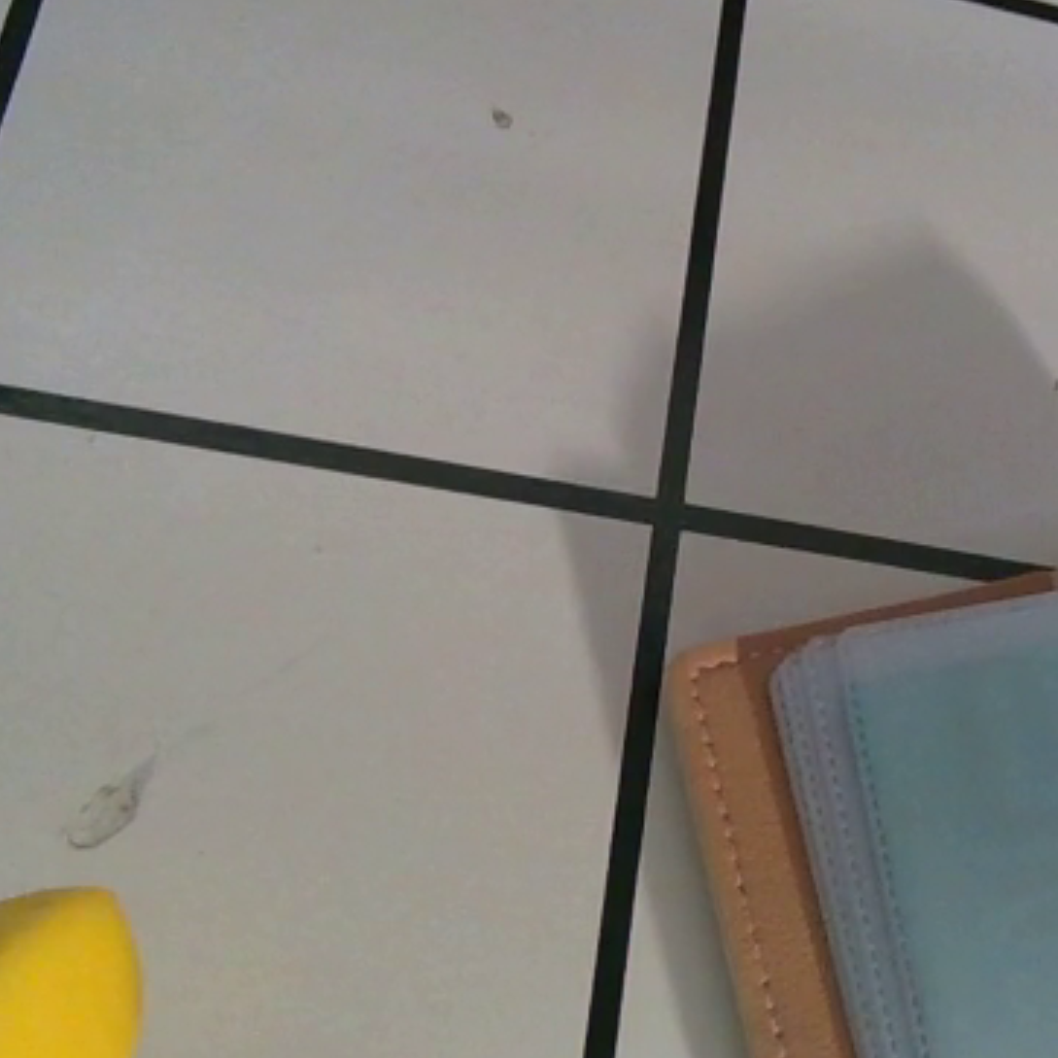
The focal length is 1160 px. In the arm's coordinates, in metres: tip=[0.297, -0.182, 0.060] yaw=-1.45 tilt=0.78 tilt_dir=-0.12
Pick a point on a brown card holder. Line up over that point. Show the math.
Brown card holder: at (744, 817)
Spot straight below the gripper: (601, 923)
Gap right in the image ≈ 0.018 m
Gap up in the image ≈ 0.013 m
Image right, in the arm's axes = (cos(yaw), sin(yaw)) = (cos(-1.45), sin(-1.45)) = (0.121, -0.993)
Image up, in the arm's axes = (-sin(yaw), cos(yaw)) = (0.993, 0.121)
Move = gap right * image right + gap up * image up = 0.018 * (0.121, -0.993) + 0.013 * (0.993, 0.121) = (0.015, -0.016) m
Goal = tip + move = (0.297, -0.182) + (0.015, -0.016) = (0.312, -0.198) m
Distance to move = sqrt(0.015^2 + (-0.016)^2) = 0.022 m
Lined up to begin with (within 0.02 m)? 0.022 >= 0.02, so no
